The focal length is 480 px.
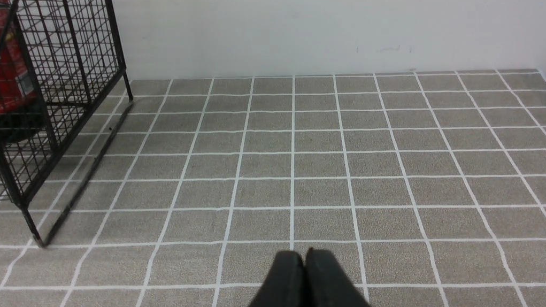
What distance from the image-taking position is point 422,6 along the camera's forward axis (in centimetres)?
54.4

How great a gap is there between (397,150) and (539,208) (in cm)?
13.0

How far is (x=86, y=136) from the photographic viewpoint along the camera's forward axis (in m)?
0.501

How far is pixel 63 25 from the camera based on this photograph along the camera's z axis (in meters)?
0.533

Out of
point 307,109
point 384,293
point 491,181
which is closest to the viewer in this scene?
point 384,293

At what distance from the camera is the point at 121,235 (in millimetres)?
373

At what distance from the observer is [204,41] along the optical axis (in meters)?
0.573

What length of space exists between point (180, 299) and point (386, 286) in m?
0.136

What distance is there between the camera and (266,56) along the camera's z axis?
0.581m

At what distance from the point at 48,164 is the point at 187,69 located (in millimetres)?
248

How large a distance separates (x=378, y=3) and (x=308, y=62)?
0.340 ft

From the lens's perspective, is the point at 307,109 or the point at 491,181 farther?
the point at 307,109

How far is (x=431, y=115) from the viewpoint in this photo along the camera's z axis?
0.508 m

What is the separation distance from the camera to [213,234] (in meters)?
0.370

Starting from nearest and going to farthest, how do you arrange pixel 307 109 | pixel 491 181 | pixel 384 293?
pixel 384 293, pixel 491 181, pixel 307 109

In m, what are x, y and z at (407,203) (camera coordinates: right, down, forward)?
(0.109, 0.041, 0.391)

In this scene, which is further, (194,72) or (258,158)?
(194,72)

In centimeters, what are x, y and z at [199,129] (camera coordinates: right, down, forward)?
(-7.6, -2.5, 50.5)

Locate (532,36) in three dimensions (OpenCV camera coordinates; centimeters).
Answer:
(30.3, -13.7, 56.2)

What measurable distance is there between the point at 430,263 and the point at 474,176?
0.120 m

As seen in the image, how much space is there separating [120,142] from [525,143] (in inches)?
15.56

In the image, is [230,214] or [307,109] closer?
[230,214]

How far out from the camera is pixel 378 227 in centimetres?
37.0
